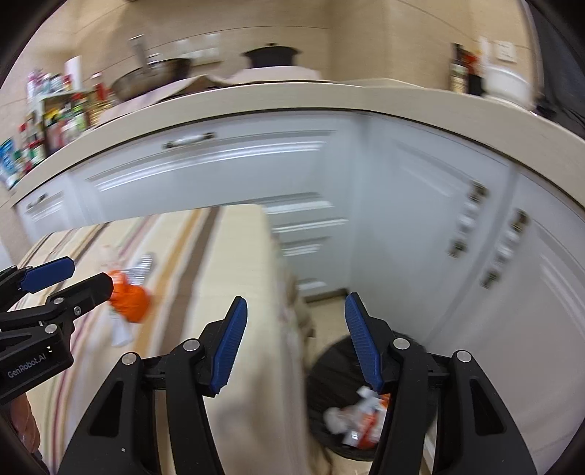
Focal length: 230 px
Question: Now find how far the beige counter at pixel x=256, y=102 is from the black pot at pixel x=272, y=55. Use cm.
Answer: Looks like 32.2 cm.

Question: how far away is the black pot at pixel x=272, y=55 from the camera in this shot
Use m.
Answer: Approximately 0.513 m.

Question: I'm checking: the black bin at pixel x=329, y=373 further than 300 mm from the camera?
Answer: Yep.

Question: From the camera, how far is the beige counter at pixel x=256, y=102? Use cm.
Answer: Roughly 39.5 cm from the viewpoint.

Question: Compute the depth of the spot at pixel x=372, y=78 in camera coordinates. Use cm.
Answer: Close to 53.6 cm.

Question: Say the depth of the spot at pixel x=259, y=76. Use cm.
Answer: Close to 47.6 cm.

